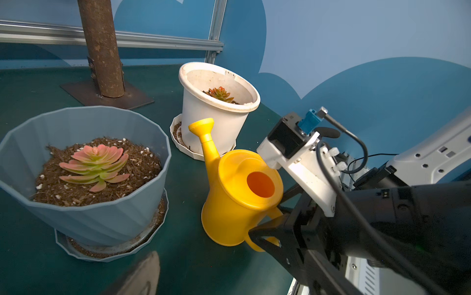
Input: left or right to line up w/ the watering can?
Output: right
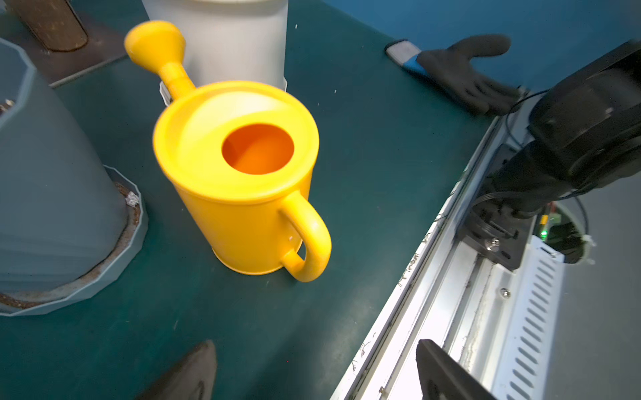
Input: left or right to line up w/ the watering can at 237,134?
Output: left
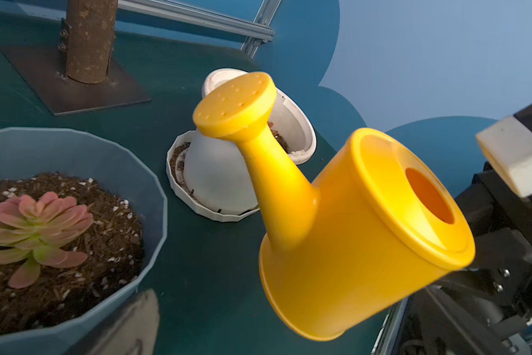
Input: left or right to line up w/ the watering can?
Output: right
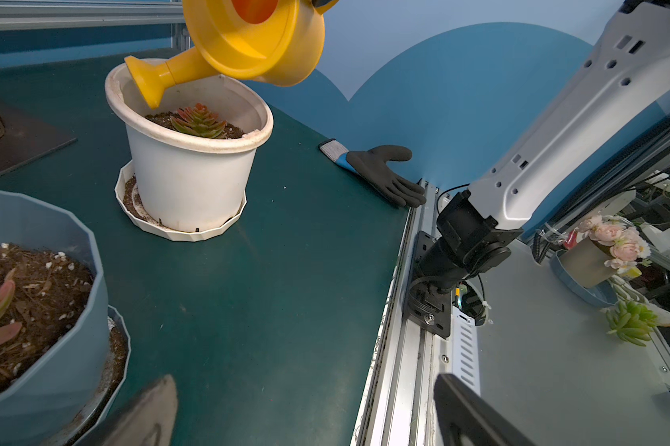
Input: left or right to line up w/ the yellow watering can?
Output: left
